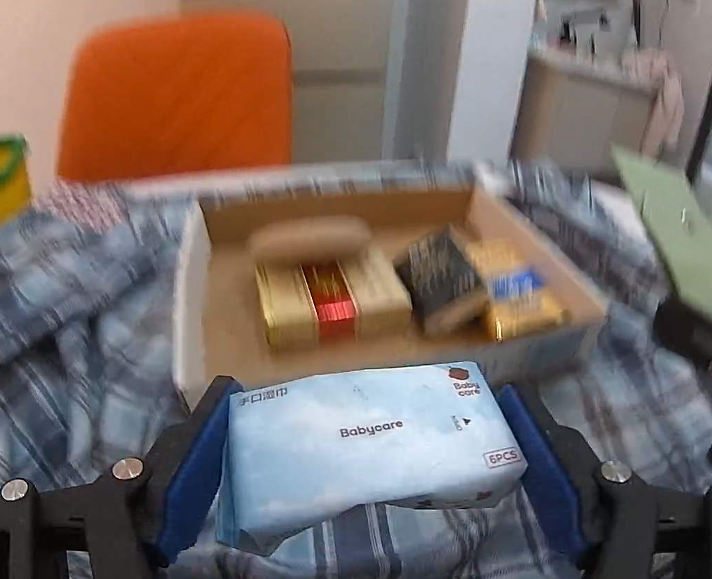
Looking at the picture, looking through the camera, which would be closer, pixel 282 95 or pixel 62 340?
pixel 62 340

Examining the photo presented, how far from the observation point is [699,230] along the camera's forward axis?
0.500 feet

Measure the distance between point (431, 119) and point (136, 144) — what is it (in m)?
1.083

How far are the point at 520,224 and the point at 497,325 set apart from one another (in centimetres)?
10.0

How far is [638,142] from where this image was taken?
144.1 centimetres

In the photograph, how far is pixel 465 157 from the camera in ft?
4.313

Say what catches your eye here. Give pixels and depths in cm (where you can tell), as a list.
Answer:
- cardboard box (189, 308)
- black tissue pack (443, 281): 26.9 cm
- beige case (308, 239): 26.4 cm

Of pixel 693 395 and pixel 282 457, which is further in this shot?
pixel 693 395

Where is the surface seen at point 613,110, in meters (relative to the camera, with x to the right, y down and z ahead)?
(0.980, -0.676, 1.309)

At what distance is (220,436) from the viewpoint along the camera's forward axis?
0.321 feet

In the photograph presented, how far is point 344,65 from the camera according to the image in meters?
0.968

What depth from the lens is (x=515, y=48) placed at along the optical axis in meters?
1.103

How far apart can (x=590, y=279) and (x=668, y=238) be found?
19.8 centimetres

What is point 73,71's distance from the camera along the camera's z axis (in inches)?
17.89

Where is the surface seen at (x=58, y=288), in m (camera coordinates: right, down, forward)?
(-0.199, 0.001, 0.234)

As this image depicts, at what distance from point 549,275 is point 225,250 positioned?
246 mm

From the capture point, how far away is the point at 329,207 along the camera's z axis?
0.341 m

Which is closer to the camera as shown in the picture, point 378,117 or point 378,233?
point 378,233
